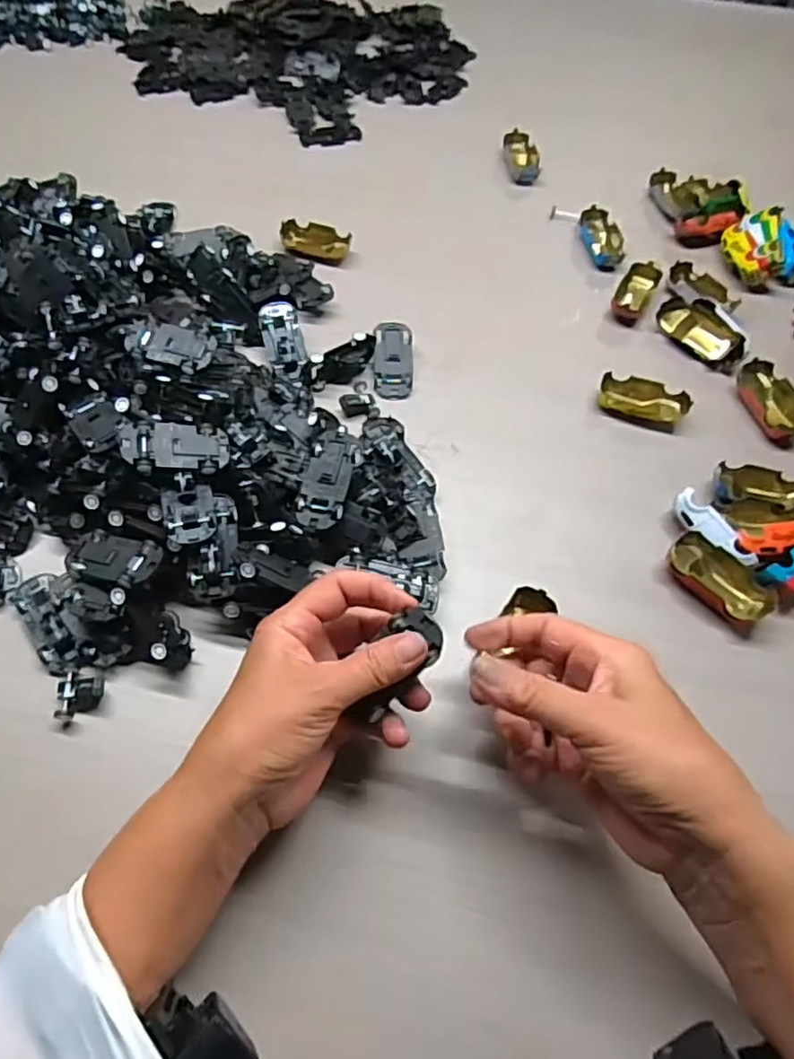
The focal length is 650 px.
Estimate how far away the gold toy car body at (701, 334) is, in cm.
52.4
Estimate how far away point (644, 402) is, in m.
0.486
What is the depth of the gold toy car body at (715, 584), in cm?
41.5
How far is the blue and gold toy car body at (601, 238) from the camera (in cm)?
58.7
